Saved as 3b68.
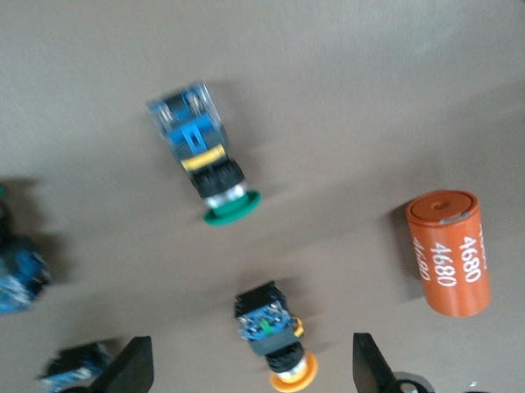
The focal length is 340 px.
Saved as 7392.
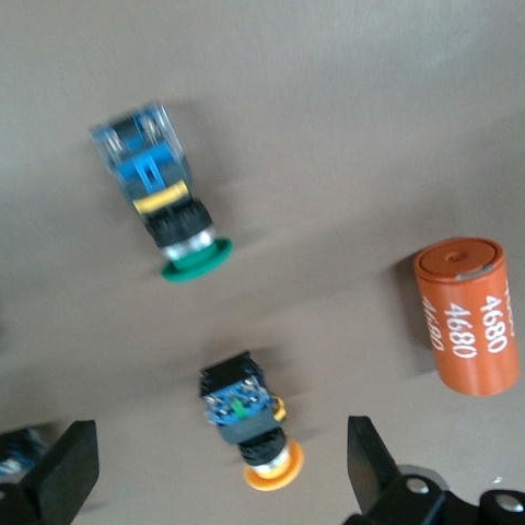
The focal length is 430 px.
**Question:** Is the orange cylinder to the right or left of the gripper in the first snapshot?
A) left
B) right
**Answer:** B) right

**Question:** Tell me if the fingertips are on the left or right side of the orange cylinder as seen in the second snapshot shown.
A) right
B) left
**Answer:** B) left

